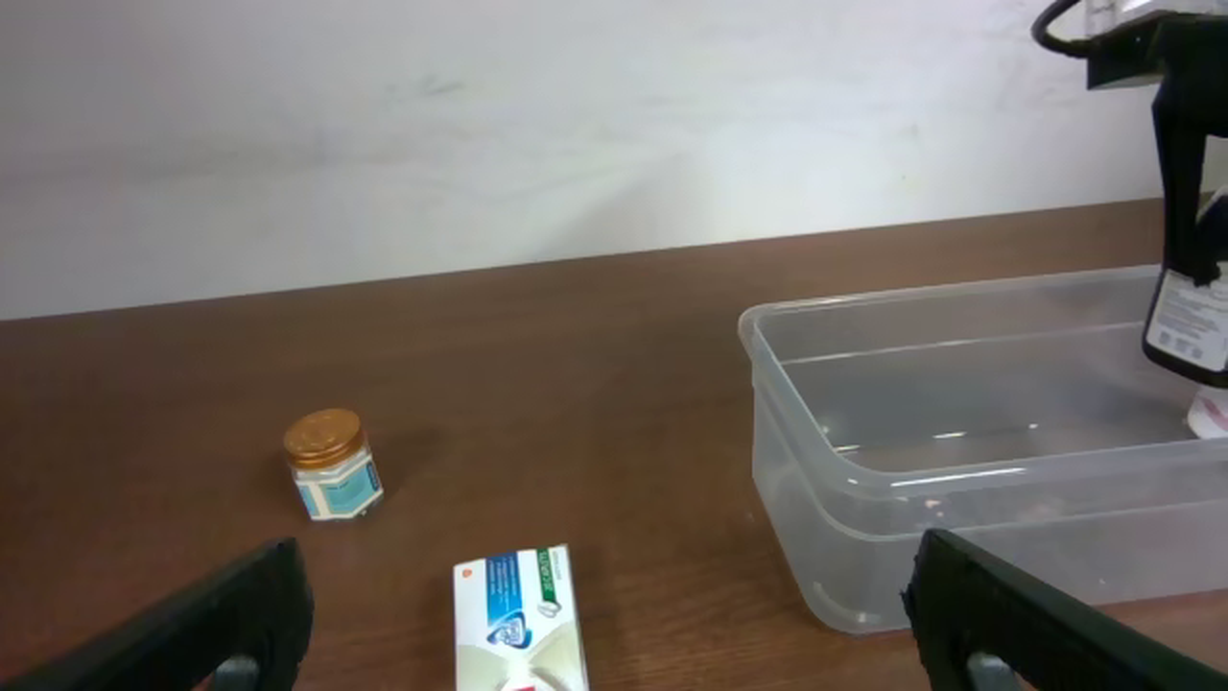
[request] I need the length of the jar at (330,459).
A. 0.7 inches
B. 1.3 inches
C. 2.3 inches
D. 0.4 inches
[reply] C
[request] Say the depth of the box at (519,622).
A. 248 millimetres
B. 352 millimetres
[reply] A
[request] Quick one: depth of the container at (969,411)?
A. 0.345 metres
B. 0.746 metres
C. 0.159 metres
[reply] A
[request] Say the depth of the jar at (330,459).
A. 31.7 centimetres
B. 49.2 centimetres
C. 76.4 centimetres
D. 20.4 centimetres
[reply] A
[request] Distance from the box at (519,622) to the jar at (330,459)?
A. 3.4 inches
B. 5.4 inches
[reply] B
